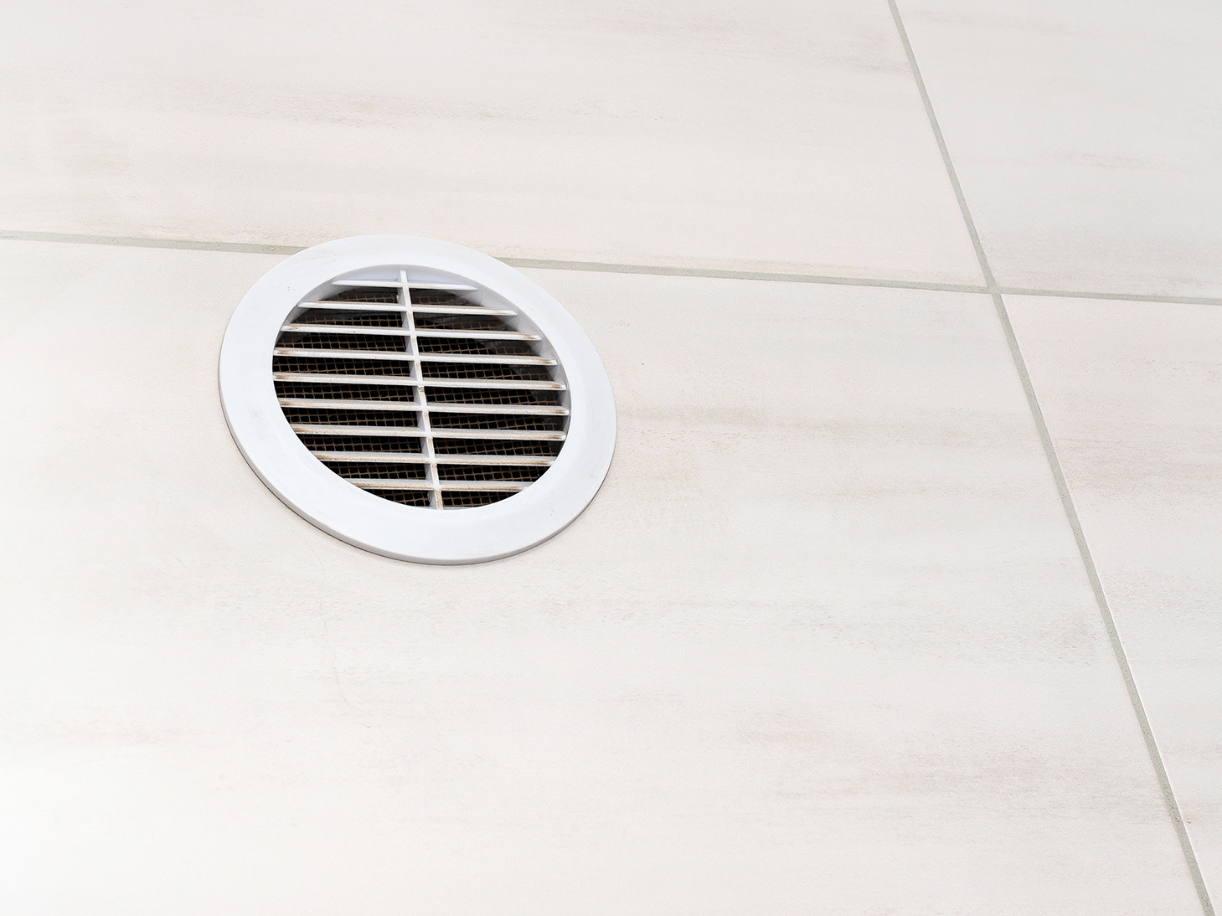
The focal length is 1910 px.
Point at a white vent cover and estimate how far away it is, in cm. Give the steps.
Pixel: (417, 398)
Opposite edges: (228, 326), (605, 467)
Size in the image = √((605 - 228)² + (467 - 326)²) = 403 px
True size ≈ 14.8 cm
Depth = focal length · true size / size in the image = 1910 · 14.8 / 403 = 70.1 cm
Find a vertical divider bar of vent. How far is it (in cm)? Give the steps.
Pixel: (419, 390)
Opposite edges: (403, 270), (437, 507)
Size in the image = √((437 - 403)² + (507 - 270)²) = 239 px
True size ≈ 8.7 cm
Depth = focal length · true size / size in the image = 1910 · 8.7 / 239 = 69.5 cm
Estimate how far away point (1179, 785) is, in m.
0.682
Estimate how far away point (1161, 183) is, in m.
0.857
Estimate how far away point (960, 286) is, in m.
0.793
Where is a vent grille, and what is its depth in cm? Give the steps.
Pixel: (421, 393)
Opposite edges: (276, 340), (562, 443)
Size in the image = √((562 - 276)² + (443 - 340)²) = 304 px
True size ≈ 11.2 cm
Depth = focal length · true size / size in the image = 1910 · 11.2 / 304 = 70.4 cm
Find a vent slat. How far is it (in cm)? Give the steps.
Pixel: (415, 383)
Opposite edges: (276, 377), (568, 387)
Size in the image = √((568 - 276)² + (387 - 377)²) = 292 px
True size ≈ 10.6 cm
Depth = focal length · true size / size in the image = 1910 · 10.6 / 292 = 69.3 cm
